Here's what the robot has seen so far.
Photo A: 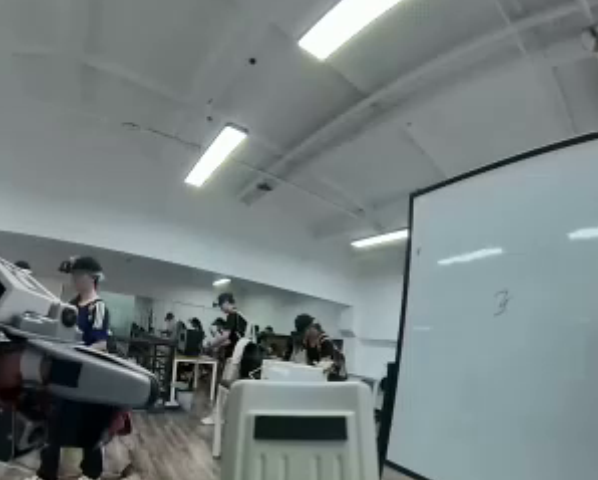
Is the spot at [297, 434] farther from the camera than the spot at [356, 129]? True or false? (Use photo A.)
False
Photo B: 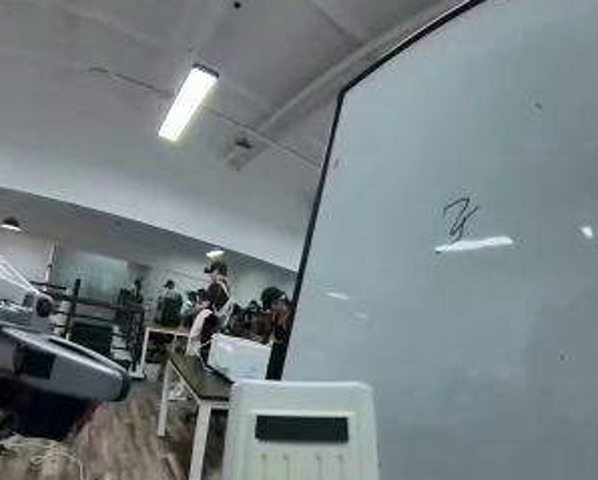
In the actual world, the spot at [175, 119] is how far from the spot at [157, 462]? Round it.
I get 3.0 m.
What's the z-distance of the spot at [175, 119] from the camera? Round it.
Roughly 2.9 m from the viewpoint.
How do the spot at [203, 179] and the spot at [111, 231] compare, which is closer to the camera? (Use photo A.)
The nearer one is the spot at [203, 179].
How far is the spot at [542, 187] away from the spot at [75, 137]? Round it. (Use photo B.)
5.0 m
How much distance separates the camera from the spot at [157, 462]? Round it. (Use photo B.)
About 1.7 m.
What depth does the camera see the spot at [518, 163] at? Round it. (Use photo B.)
The camera is 0.3 m from the spot at [518, 163].
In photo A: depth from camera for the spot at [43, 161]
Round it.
Depth: 3.8 m.
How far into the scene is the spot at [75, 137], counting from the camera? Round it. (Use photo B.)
Approximately 3.8 m.
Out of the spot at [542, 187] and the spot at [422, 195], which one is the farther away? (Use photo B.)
My answer is the spot at [422, 195].
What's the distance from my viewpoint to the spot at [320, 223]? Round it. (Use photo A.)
5.7 m.
